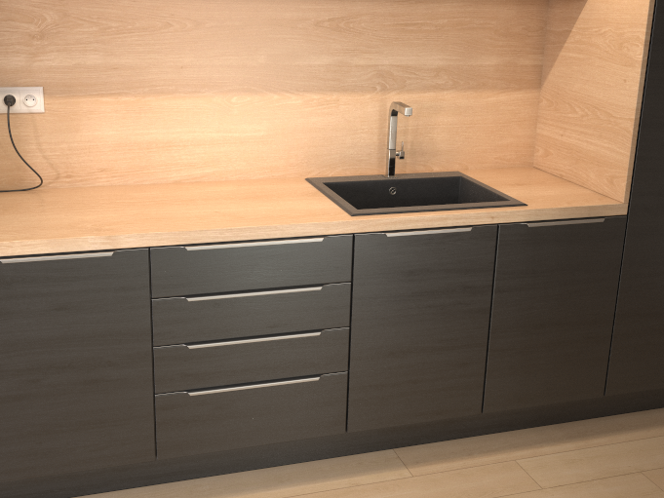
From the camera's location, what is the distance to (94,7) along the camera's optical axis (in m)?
2.79

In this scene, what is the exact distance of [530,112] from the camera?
3.40 m

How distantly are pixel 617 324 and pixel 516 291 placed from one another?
457 mm

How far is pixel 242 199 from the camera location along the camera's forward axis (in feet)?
9.35

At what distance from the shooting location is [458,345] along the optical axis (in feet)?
9.54

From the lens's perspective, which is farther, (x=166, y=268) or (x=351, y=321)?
(x=351, y=321)

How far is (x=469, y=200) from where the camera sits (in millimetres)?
3195

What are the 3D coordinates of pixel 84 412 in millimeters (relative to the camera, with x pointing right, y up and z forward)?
(-729, -482, 2560)

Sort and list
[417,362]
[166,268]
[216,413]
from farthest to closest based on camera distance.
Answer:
[417,362], [216,413], [166,268]

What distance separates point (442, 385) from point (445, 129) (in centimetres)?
100

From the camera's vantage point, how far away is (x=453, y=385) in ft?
9.68

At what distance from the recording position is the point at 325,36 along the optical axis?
3.05 meters

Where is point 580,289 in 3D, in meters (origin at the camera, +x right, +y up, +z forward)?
(0.86, -0.14, 3.00)

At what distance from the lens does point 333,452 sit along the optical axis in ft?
9.64

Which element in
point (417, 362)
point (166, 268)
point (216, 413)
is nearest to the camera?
point (166, 268)

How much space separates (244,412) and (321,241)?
1.97 feet

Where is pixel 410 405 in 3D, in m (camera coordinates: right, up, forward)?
(0.27, -0.53, 2.92)

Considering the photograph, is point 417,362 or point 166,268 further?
point 417,362

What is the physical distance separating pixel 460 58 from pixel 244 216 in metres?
1.14

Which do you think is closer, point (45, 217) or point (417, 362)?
point (45, 217)

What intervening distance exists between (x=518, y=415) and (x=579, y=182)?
2.89ft

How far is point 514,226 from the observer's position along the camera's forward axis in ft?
9.31

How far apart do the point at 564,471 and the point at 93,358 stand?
1578 millimetres
